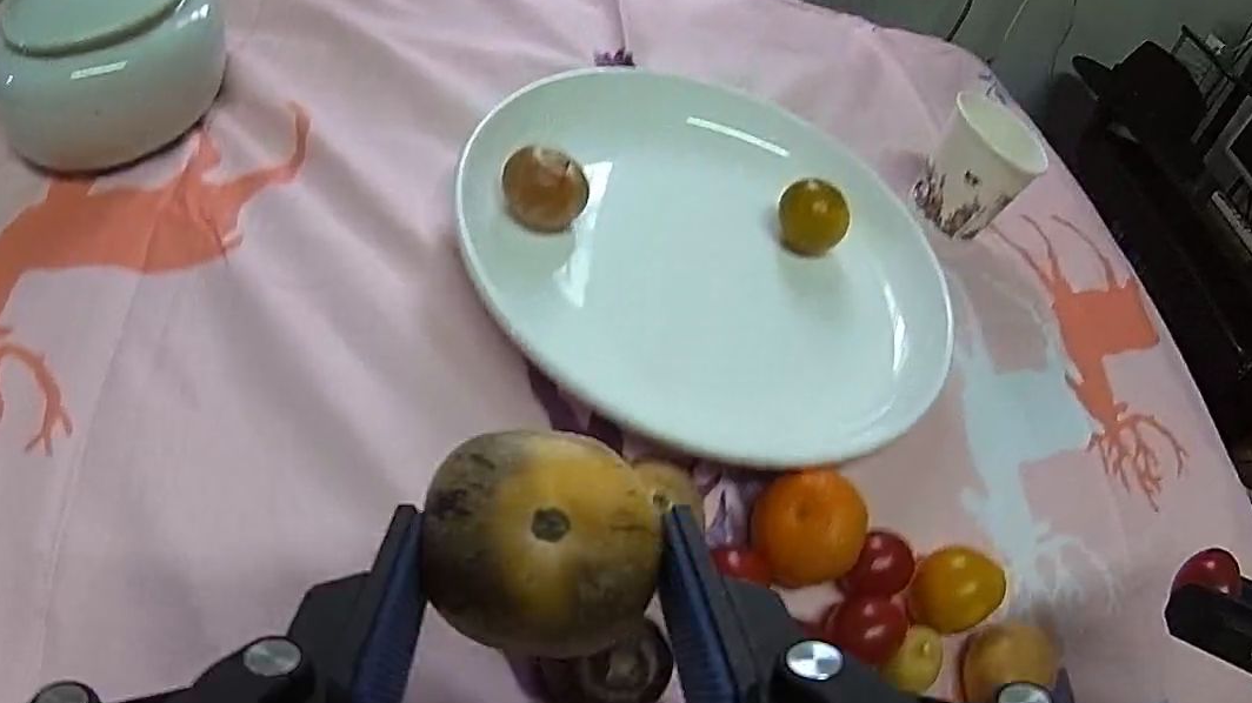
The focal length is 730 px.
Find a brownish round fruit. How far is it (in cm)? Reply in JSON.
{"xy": [543, 539], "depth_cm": 10.2}
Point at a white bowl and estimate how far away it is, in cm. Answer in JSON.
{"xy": [105, 61], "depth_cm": 27.8}
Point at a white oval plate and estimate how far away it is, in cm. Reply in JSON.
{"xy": [673, 310], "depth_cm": 32.8}
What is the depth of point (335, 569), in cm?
23.3
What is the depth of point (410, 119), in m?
0.375
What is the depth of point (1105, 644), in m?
0.258
